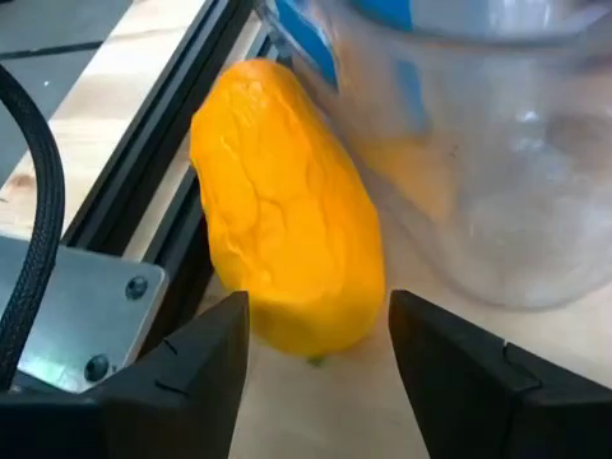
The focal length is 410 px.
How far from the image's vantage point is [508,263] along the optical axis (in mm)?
139

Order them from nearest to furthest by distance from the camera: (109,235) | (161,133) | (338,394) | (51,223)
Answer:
(51,223)
(338,394)
(109,235)
(161,133)

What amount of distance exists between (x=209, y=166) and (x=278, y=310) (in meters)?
0.048

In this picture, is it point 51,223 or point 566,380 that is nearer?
point 566,380

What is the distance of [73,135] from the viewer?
0.268 metres

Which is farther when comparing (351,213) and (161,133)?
(161,133)

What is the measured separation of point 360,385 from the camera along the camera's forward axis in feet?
0.440

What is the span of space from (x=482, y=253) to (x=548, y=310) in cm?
2.6

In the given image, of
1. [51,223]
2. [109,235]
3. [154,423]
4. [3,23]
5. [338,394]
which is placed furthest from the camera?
[3,23]

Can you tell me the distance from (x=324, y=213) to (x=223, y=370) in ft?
0.180

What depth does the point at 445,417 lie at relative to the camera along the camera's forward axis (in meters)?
0.079

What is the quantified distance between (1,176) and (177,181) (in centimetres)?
269.5

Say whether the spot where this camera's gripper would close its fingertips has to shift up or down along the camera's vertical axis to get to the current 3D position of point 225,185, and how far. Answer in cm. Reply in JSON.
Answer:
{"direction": "up", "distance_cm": 3.3}

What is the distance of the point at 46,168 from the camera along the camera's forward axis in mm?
115

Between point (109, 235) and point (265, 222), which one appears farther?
point (109, 235)

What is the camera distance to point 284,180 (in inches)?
4.65

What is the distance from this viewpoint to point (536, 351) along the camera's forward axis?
0.406 feet

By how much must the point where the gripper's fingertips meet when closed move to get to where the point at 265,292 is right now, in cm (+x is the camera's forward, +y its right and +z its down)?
(0.4, -1.5, -0.3)

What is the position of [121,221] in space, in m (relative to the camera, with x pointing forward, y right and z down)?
(0.192, -0.088, -0.004)

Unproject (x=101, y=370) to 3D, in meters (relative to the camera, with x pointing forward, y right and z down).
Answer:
(0.136, -0.070, 0.048)

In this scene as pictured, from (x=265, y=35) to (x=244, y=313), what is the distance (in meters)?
0.170

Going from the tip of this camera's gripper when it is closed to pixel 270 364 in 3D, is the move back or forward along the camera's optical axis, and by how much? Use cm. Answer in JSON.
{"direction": "forward", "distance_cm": 3.7}

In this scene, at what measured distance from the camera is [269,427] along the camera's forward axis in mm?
136

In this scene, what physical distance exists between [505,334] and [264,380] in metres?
0.080

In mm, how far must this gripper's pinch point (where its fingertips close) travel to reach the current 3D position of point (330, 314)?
6

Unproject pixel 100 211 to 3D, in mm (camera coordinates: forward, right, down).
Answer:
(187, -96, -9)

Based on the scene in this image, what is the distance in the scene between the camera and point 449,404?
7.7cm
